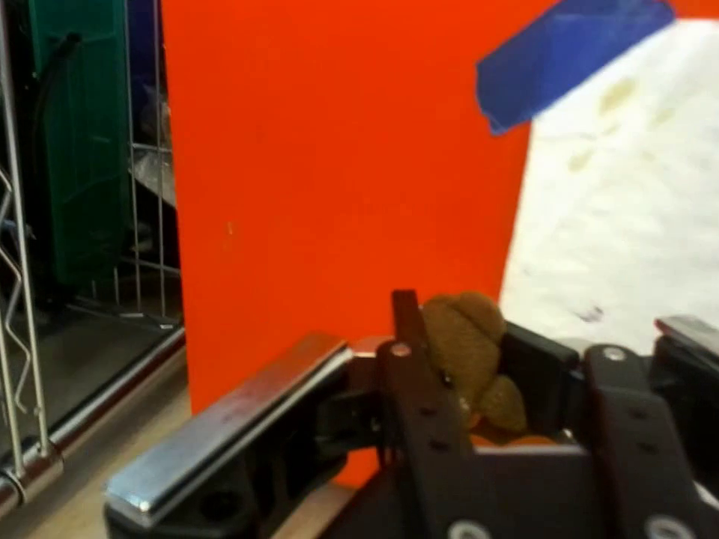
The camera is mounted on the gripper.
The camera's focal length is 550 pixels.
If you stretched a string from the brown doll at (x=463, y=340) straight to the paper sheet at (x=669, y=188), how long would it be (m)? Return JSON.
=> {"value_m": 0.10}
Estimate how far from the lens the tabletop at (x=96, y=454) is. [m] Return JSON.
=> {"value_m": 0.39}
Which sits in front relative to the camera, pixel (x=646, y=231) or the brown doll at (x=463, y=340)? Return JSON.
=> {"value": "brown doll at (x=463, y=340)"}
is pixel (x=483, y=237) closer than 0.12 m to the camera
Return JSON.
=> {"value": false}
